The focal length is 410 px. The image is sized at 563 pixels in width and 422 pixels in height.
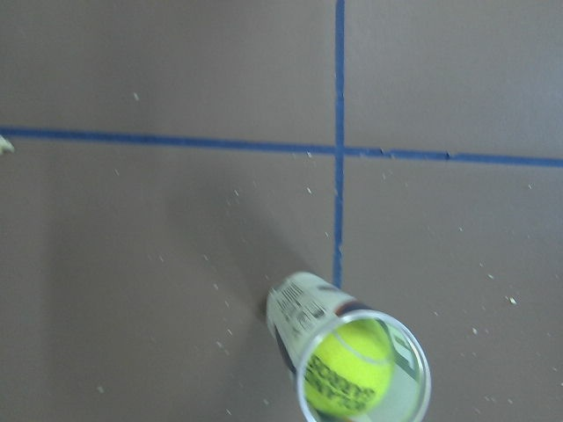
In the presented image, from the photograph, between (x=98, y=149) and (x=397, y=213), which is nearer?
(x=98, y=149)

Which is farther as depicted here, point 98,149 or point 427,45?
point 427,45

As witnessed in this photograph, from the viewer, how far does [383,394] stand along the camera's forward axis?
0.911 ft

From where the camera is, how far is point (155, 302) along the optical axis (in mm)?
418

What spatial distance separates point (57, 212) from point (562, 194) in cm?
56.0

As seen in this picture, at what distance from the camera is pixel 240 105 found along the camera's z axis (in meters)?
0.431

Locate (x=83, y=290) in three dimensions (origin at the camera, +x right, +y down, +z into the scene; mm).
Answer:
(-199, 78, 409)

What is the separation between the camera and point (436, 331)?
0.458 meters

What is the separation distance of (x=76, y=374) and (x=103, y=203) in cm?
17.4

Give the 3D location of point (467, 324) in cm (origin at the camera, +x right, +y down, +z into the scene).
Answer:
(21.1, 12.7, 46.3)

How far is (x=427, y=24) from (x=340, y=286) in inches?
12.18

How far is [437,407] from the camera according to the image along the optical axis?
0.457 m

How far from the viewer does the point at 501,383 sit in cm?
46.8

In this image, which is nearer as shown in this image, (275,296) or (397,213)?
(275,296)

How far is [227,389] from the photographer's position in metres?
0.427

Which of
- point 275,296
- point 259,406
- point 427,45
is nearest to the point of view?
point 275,296

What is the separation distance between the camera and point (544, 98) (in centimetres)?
47.8

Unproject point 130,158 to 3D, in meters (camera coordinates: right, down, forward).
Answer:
(-0.154, -0.055, 0.416)

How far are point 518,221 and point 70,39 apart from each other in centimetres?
52.5

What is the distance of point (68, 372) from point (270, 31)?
1.338 ft

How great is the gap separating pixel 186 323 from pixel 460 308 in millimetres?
303

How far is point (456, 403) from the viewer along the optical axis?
1.512 feet

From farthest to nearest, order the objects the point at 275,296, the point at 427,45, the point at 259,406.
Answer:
the point at 427,45
the point at 259,406
the point at 275,296
